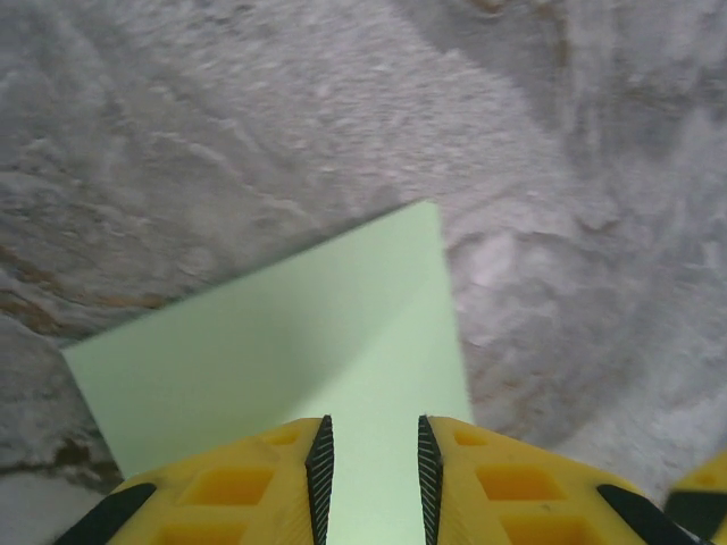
Measured from the camera, the paper at pixel (x=284, y=341) is 10.4 cm away.
The camera is separated from the surface at (x=86, y=361) by 8.0 cm.
Seen from the camera, the surface at (x=86, y=345) lies at a depth of 8.0 cm.
The depth of the surface at (x=360, y=284) is 11.6 cm.
